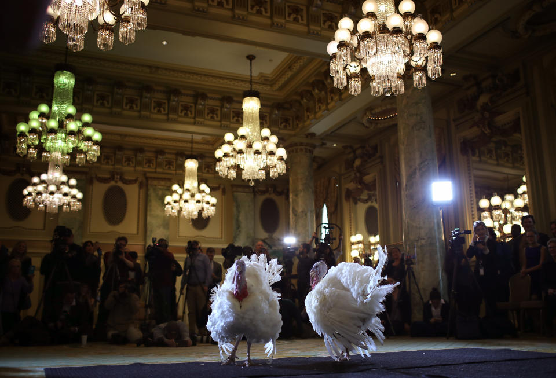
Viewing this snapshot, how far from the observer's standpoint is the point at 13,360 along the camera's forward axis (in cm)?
448

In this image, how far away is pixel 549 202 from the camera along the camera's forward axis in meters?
8.09

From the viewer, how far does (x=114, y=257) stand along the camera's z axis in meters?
7.61

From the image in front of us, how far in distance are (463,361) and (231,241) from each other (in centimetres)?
1245

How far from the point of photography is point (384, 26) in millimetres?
5281

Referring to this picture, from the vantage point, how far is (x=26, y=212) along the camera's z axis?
13570mm

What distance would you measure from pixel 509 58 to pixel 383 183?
14.6ft

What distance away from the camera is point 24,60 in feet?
32.0

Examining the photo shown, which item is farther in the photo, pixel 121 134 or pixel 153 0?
pixel 121 134

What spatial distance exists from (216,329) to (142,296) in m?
7.29

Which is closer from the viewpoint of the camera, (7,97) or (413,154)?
(413,154)

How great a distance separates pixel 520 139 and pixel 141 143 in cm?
1029

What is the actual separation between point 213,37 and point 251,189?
8.67 m

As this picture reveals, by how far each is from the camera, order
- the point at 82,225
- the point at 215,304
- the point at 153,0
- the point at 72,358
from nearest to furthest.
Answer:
the point at 215,304 → the point at 72,358 → the point at 153,0 → the point at 82,225

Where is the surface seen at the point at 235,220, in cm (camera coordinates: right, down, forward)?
(-139, 102, 1571)

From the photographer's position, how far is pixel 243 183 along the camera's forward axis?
637 inches

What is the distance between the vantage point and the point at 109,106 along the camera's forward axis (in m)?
10.6

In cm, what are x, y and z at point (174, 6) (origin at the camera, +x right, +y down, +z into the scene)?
(-157, -275, 723)

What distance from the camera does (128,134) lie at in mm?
14062

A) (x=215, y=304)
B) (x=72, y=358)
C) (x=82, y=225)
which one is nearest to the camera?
(x=215, y=304)

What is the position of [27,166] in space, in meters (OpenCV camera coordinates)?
(-7.16, -0.65, 13.70)

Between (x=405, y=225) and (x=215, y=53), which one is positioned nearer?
(x=405, y=225)

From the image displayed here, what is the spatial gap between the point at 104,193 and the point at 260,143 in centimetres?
754
